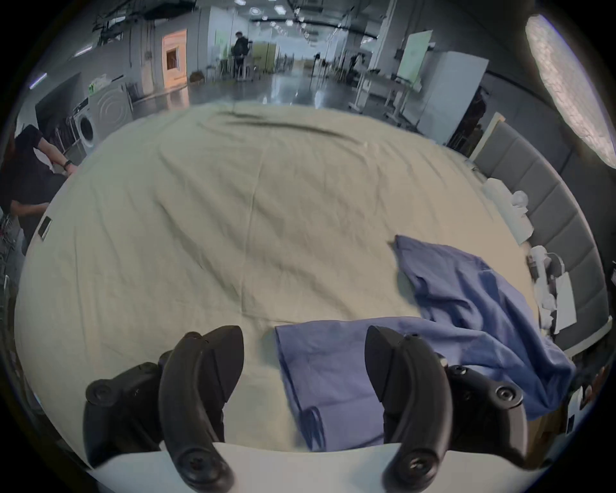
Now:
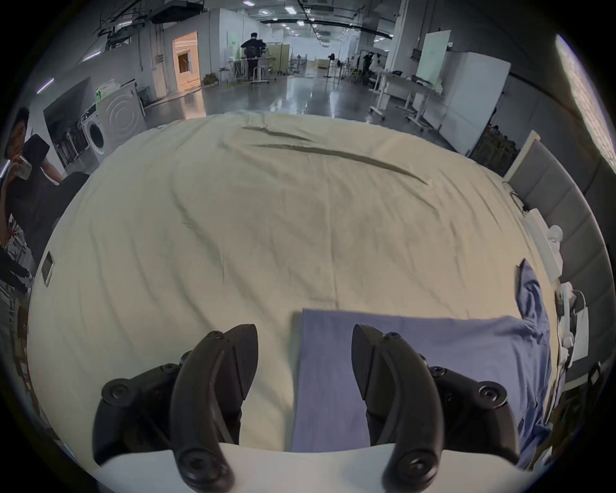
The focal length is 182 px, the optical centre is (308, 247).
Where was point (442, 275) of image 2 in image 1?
[357, 192]
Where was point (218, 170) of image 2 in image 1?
[194, 137]
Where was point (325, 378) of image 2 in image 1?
[236, 237]
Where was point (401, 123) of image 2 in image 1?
[379, 119]
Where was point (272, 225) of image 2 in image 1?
[224, 161]
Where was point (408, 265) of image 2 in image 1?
[322, 181]
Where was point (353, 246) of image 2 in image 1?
[277, 169]
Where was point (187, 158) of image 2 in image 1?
[173, 132]
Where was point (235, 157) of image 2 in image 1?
[208, 129]
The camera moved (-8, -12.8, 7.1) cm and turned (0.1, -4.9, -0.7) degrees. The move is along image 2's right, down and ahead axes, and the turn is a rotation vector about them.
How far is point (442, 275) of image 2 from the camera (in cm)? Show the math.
Same point in image 1: (357, 192)
Lens distortion: too large to triangulate
Depth by eye ≈ 20.5 cm
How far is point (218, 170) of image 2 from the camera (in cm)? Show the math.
Same point in image 1: (194, 137)
Lens distortion: too large to triangulate
Depth by eye ≈ 28.2 cm
